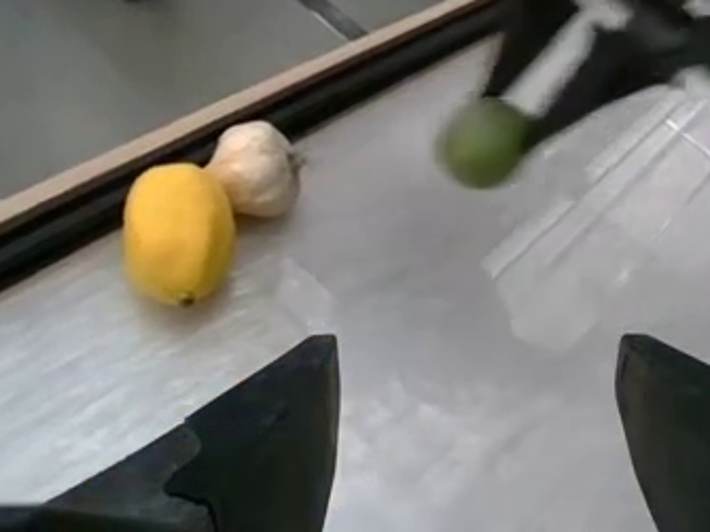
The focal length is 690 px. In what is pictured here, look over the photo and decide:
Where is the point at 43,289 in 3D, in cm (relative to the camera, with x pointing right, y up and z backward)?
(-14.0, -1.0, -32.2)

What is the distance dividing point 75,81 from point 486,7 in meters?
1.23

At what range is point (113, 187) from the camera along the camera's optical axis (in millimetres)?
344

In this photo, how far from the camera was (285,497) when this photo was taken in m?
0.08

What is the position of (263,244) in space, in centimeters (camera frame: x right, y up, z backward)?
(-4.5, 1.1, -35.6)

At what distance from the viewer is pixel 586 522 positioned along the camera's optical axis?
30.2cm

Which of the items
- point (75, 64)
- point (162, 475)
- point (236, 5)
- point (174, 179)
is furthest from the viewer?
point (236, 5)

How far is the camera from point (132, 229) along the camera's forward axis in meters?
0.30

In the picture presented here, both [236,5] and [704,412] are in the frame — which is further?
[236,5]

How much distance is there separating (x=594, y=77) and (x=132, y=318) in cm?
23.4

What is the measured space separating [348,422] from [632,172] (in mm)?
259

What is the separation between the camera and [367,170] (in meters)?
0.40

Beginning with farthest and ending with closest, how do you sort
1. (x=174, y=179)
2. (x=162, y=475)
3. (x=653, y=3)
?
(x=174, y=179), (x=653, y=3), (x=162, y=475)

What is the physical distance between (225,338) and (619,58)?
216mm

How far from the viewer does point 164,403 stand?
303mm

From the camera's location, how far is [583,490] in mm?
310

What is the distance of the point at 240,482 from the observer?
0.07 meters

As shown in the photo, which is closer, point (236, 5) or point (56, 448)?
point (56, 448)

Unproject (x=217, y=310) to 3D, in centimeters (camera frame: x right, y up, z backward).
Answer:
(-6.4, -2.1, -33.1)

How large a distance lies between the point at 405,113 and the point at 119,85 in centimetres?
124.0

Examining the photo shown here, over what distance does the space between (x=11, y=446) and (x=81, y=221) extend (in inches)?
4.06

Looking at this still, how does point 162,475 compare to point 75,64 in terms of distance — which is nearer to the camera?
point 162,475

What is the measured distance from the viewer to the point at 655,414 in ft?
0.29
